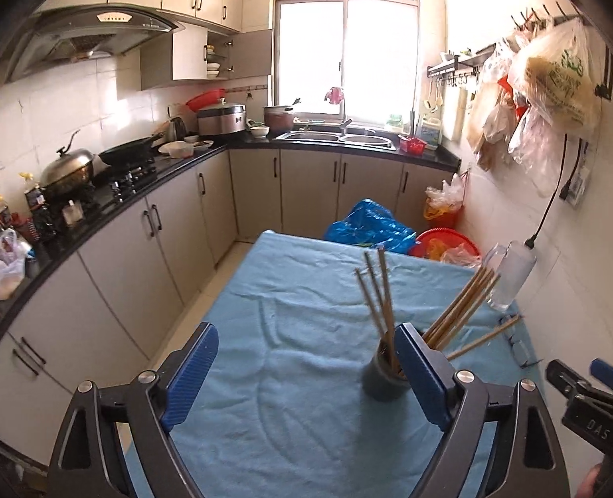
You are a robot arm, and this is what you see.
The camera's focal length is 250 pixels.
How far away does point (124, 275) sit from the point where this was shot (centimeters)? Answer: 78.8 cm, roughly.
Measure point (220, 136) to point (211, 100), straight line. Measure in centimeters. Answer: Straight line: 37.7 cm.
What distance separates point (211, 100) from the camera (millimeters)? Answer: 1449 mm from the camera.
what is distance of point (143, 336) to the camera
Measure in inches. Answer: Around 35.8 in.
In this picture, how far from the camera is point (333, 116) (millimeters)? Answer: Roughly 1772 mm from the viewpoint.
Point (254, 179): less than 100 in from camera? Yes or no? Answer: yes
